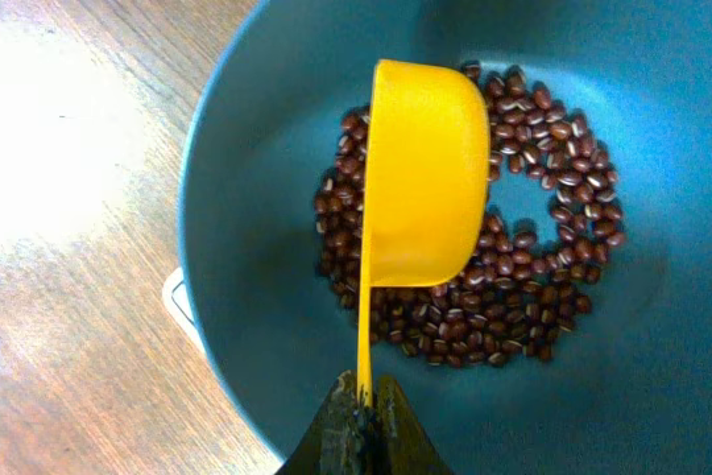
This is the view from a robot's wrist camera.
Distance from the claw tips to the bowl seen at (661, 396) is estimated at 0.095 metres.
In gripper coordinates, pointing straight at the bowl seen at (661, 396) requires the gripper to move down.
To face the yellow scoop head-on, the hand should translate 0.015 metres right and 0.050 metres up.
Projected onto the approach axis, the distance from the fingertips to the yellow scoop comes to 0.040 metres.
